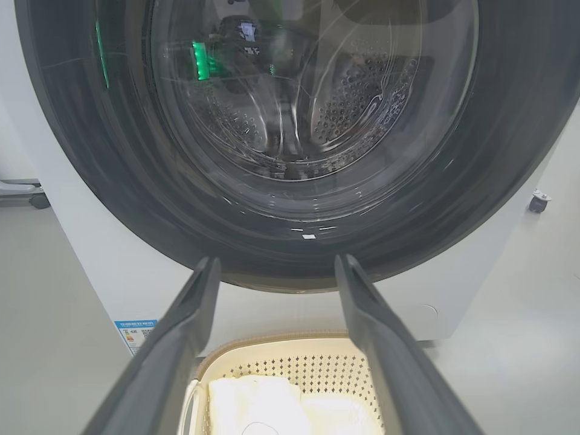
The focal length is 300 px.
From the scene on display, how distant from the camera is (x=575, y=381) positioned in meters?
0.514

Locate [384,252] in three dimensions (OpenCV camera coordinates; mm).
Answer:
(109, 41, 348)

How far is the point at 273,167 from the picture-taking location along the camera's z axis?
0.363m

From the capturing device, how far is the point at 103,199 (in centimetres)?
28.1

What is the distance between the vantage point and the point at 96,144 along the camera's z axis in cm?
25.6

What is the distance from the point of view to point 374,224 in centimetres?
34.3

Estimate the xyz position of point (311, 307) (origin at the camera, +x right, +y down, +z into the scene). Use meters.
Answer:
(0.032, 0.138, 0.442)

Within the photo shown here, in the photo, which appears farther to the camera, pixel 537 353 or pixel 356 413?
pixel 537 353

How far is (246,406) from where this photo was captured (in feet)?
1.141

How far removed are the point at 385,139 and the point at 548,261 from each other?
29.92 inches

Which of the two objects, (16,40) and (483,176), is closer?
(16,40)

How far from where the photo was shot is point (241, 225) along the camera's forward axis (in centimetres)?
33.2

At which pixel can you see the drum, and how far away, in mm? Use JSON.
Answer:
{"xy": [362, 103], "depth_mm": 344}

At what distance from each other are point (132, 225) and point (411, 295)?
0.402 metres

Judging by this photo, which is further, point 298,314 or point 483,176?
point 298,314

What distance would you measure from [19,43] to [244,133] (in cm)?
21.1

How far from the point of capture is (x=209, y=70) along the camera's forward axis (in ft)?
0.981

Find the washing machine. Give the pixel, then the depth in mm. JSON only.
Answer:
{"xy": [90, 254], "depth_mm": 345}

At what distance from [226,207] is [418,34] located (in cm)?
25.9
